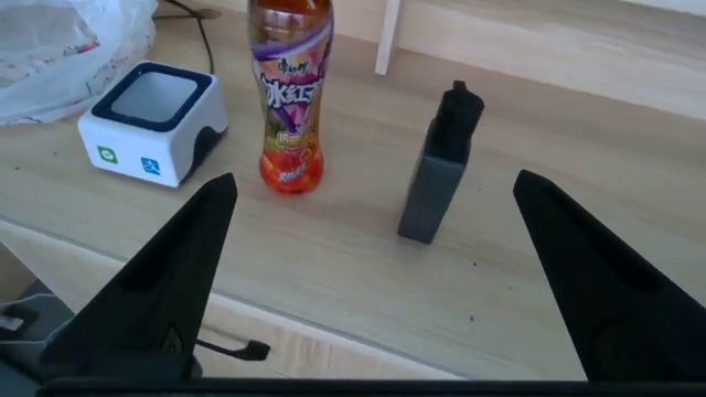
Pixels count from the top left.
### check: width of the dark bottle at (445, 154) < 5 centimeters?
yes

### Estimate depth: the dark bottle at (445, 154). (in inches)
10.1 inches

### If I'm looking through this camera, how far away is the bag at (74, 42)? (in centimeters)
52.6 centimeters

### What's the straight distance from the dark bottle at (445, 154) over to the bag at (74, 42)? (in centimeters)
57.9 centimeters

